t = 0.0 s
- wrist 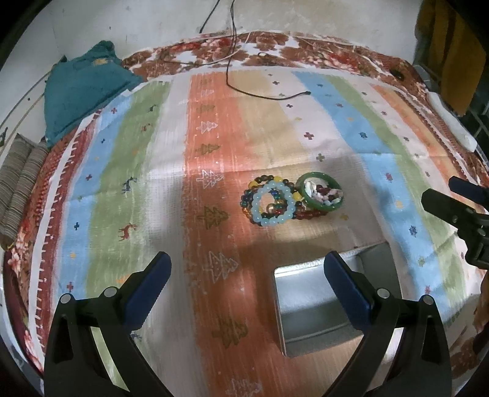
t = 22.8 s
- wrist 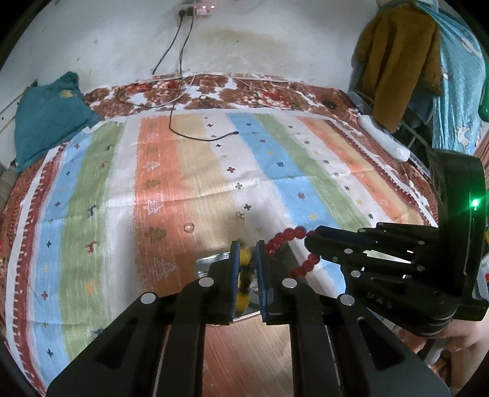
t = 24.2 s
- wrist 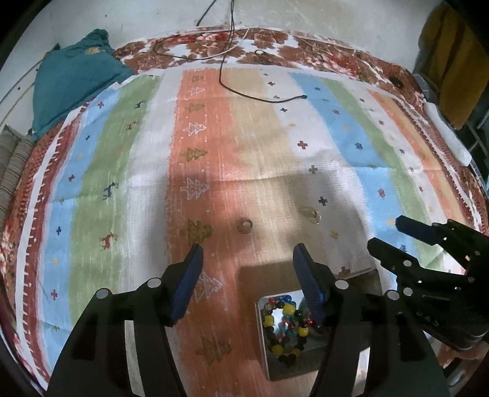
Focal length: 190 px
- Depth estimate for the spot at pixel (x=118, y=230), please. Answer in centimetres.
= 21.7
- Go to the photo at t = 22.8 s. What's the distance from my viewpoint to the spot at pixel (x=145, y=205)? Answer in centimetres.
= 33.5
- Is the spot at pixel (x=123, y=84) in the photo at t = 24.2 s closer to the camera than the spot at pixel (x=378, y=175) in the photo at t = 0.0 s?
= No.
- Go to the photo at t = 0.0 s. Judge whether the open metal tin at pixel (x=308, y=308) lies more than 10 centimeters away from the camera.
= Yes.
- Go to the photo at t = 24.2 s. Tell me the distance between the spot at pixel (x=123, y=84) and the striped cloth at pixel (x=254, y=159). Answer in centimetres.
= 47.9
